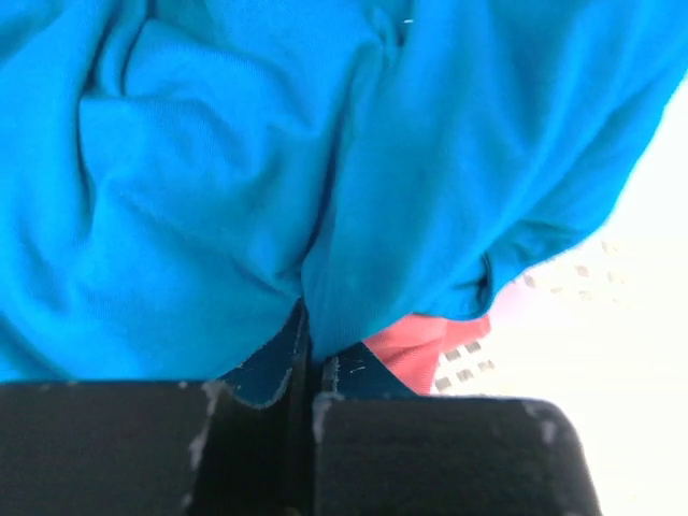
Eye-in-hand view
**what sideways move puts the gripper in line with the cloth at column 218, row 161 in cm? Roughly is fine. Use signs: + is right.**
-4

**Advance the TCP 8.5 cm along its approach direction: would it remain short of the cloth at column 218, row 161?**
No.

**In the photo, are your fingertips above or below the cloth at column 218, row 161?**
Below.

